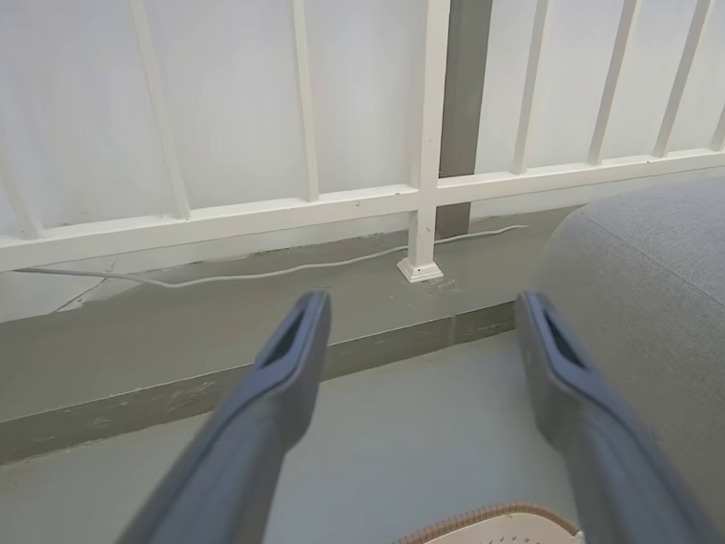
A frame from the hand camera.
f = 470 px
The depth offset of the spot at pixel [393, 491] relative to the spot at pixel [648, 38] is -16 in.
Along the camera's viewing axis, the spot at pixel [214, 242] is 39 in out.
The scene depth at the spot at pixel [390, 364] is 31 in.
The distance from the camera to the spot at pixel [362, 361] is 31 in.
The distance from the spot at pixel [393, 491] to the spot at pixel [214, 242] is 24 in.
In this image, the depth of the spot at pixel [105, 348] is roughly 29 in.
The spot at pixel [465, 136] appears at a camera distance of 39 in.
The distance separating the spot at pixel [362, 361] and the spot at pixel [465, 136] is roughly 21 in.
